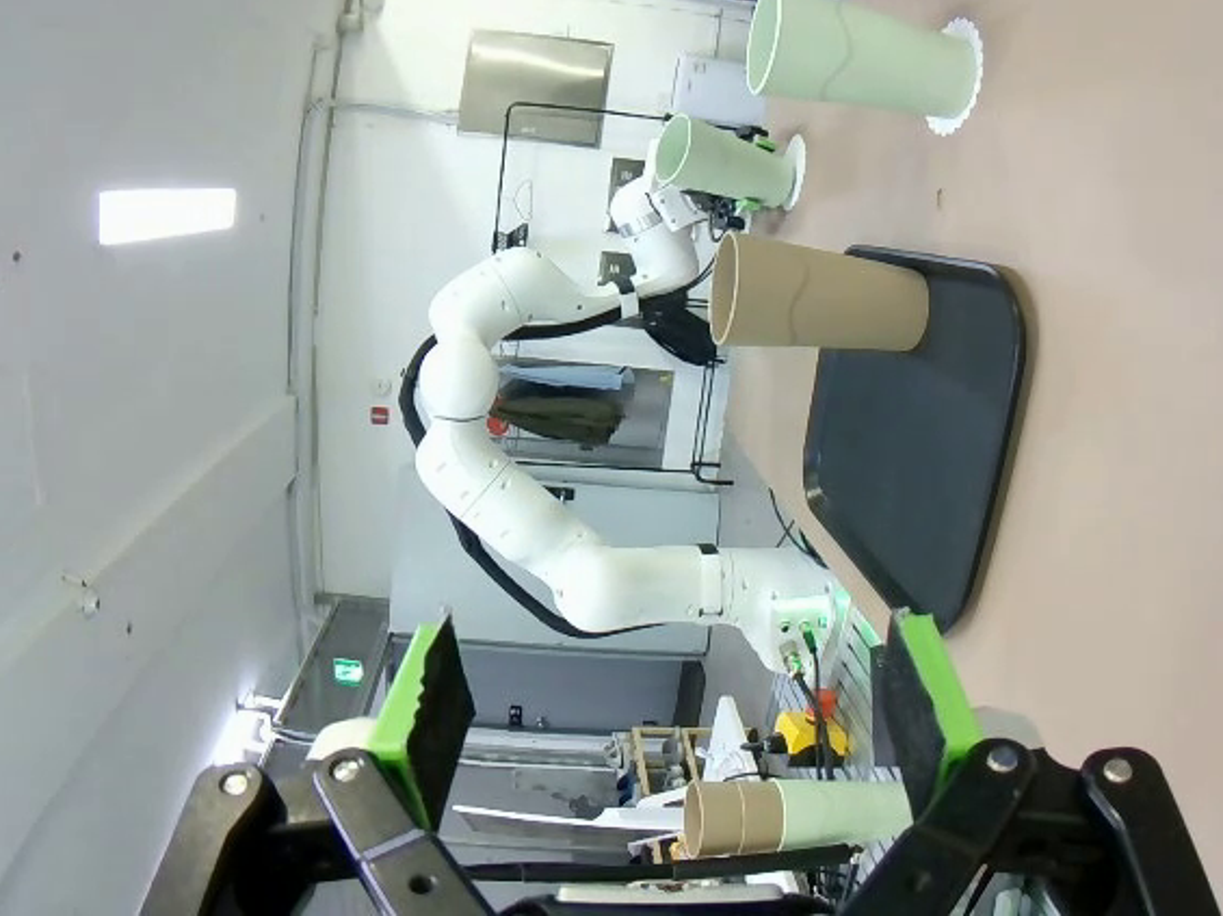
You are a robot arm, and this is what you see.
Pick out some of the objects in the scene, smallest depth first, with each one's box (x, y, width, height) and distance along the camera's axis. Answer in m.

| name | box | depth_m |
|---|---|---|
| brown cup | [710, 234, 219, 117] | 0.543 |
| white scalloped coaster | [926, 17, 57, 119] | 0.556 |
| black tray | [803, 247, 223, 383] | 0.595 |
| brown cup | [684, 782, 100, 76] | 0.737 |
| light green cup | [654, 115, 140, 93] | 0.886 |
| yellow object | [775, 710, 74, 48] | 0.985 |
| ceiling light | [100, 188, 136, 57] | 2.203 |
| metal wall box | [459, 30, 156, 117] | 3.930 |
| green exit sign | [333, 658, 31, 28] | 4.404 |

